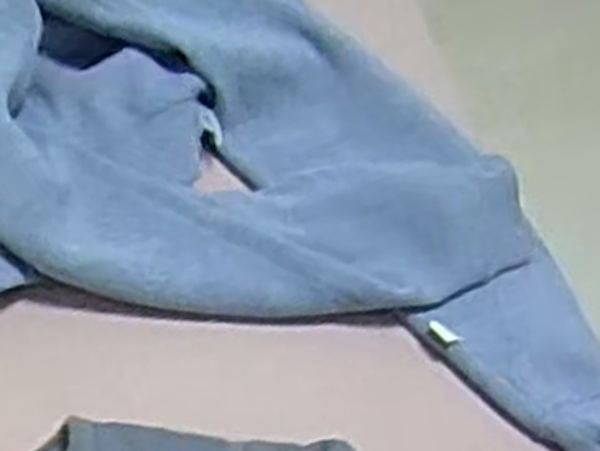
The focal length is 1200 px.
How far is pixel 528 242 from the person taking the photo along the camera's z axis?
72.8 centimetres

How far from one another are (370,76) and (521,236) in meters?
0.141

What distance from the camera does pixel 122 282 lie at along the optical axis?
2.120ft

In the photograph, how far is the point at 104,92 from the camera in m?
0.710

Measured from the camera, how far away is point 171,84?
70.5cm

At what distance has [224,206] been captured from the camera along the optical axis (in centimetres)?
68.2

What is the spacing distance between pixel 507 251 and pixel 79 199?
0.822ft

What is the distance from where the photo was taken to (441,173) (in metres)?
0.719

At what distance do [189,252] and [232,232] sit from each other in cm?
2.8

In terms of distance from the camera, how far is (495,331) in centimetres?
67.7

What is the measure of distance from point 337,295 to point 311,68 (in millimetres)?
170

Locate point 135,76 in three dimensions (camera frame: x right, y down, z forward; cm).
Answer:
(-9.9, -8.9, 72.0)

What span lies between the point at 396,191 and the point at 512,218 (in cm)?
7.3

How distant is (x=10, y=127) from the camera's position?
658mm

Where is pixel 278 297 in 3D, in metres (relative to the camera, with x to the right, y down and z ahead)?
(-0.012, 0.040, 0.663)

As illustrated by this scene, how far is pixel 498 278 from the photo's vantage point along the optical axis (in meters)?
0.714

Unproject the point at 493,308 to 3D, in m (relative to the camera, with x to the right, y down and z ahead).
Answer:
(0.109, 0.047, 0.690)
